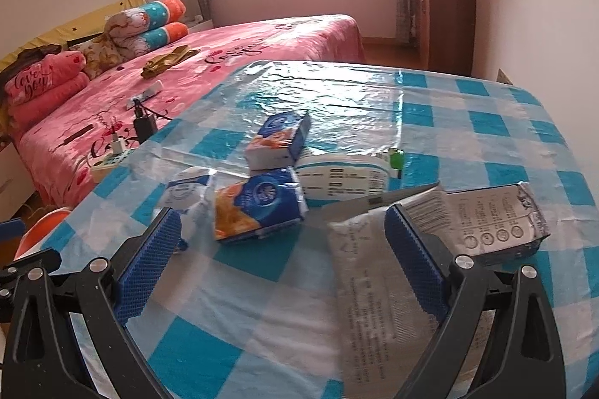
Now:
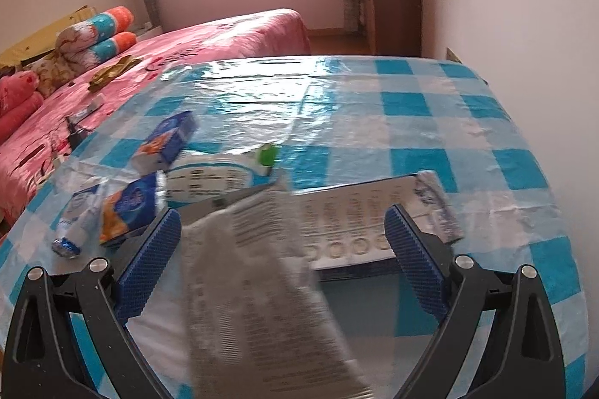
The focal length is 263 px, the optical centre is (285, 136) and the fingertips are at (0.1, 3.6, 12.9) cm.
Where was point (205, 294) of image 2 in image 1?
[373, 286]
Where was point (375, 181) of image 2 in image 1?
[490, 188]
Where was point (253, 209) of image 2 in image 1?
[422, 206]
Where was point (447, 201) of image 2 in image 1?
[540, 206]
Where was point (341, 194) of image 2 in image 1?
[470, 197]
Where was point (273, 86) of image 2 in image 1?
[370, 94]
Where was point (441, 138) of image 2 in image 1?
[520, 156]
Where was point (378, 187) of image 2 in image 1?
[494, 192]
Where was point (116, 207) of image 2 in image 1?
[238, 201]
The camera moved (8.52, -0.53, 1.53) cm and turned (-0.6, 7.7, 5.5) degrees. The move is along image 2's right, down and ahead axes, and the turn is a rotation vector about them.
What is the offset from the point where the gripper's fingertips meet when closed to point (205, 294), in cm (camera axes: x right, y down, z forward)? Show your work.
In image 1: (373, 286)
Lens distortion: too large to triangulate
Depth by eye ≈ 11.9 cm
Right of the camera ≈ -4.4 cm
Down from the camera ≈ 8.6 cm
Offset = (right, down, depth) - fingertips = (-4.4, 8.6, 11.9) - (0.1, 3.6, 12.9) = (-4.5, 5.0, -1.0) cm
Is that point where the fingertips would close? no
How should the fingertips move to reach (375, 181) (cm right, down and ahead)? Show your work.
In image 1: (490, 188)
Lens distortion: too large to triangulate
Depth by eye ≈ 16.1 cm
Right of the camera ≈ 5.8 cm
Down from the camera ≈ 2.9 cm
Offset = (right, down, depth) - fingertips = (5.8, 2.9, 16.1) - (0.1, 3.6, 12.9) = (5.7, -0.7, 3.2) cm
Is that point where the fingertips would close? no
